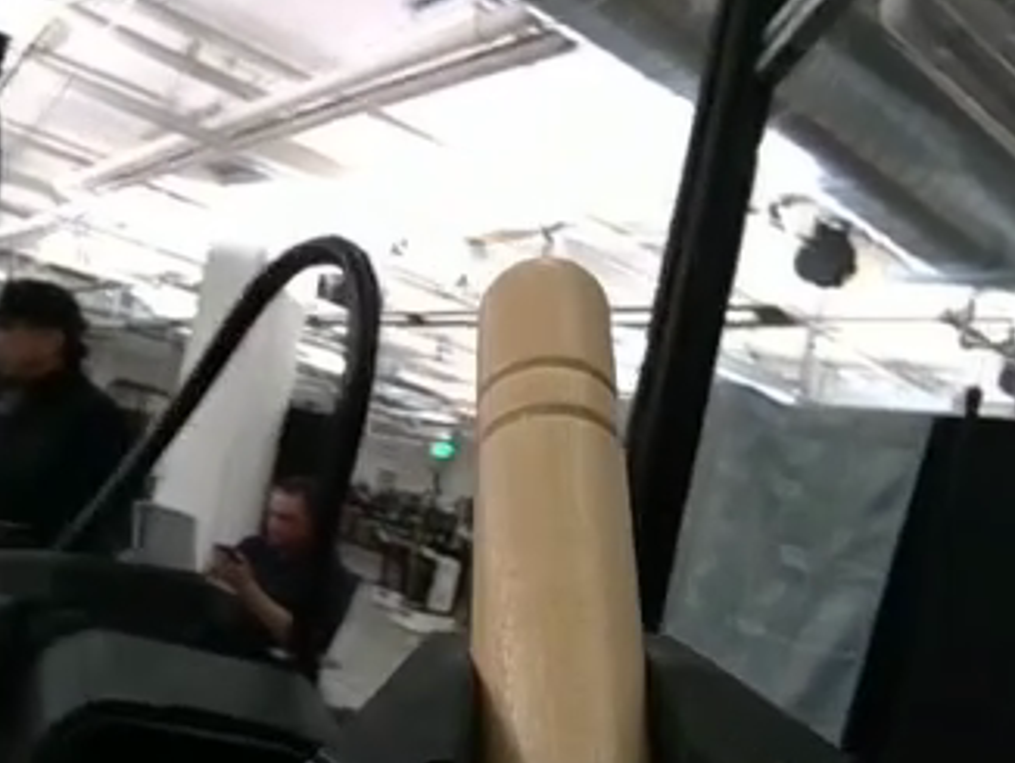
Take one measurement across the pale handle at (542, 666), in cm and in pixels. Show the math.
Actual size ≈ 1.6 cm
Edges: (474, 668), (646, 665)
Size in pixels = √((646 - 474)² + (668 - 665)²) = 172 px
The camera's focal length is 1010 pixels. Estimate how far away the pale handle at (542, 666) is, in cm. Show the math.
Distance from the camera = focal length · actual size / size in pixels = 1010 · 1.6 / 172 = 9.4 cm
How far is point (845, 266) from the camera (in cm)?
381.2
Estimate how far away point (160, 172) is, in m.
5.047
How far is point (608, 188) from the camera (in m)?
4.435
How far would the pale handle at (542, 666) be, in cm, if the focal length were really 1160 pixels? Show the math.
Distance from the camera = focal length · actual size / size in pixels = 1160 · 1.6 / 172 = 10.8 cm
